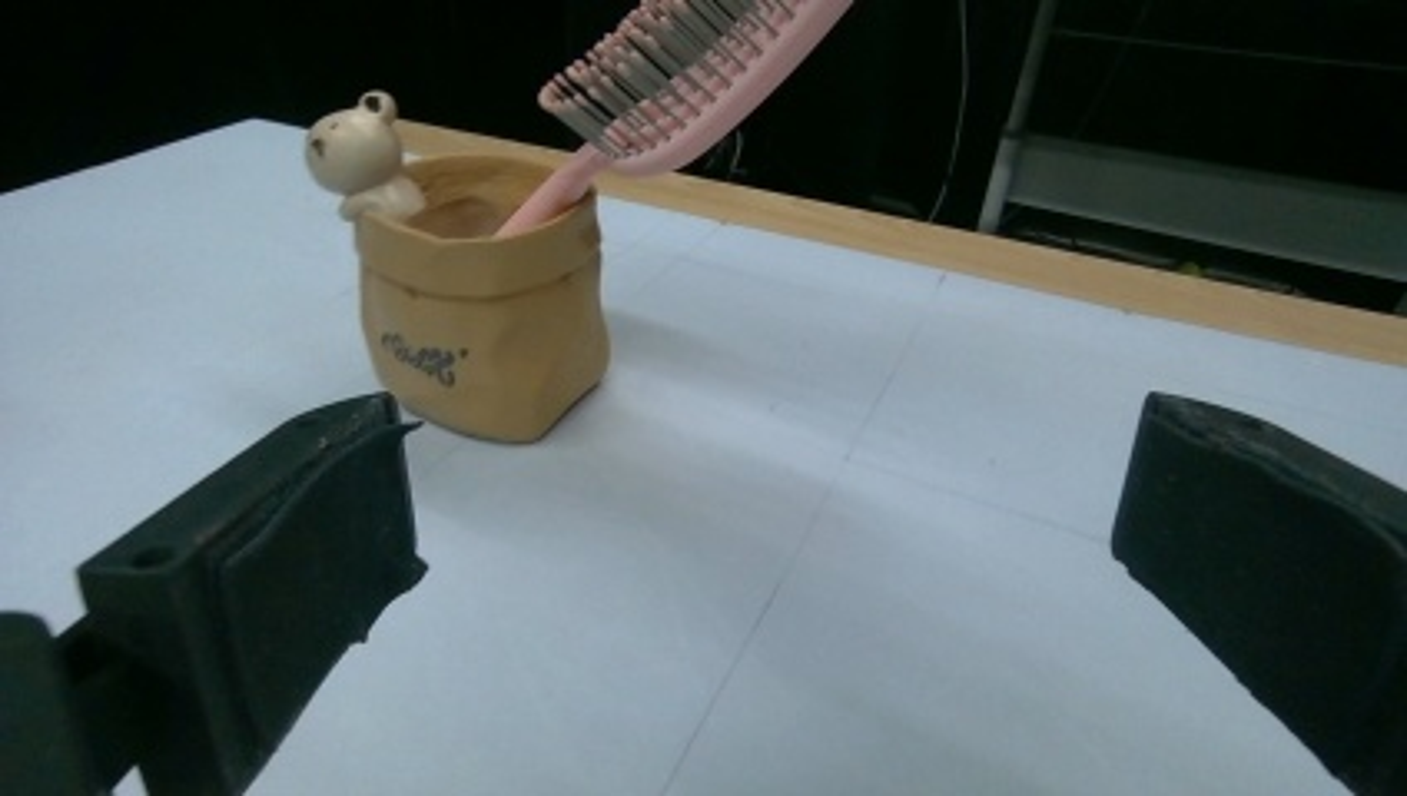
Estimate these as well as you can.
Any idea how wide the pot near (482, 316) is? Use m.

I'd estimate 0.076 m.

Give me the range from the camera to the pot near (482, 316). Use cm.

Roughly 21.7 cm.

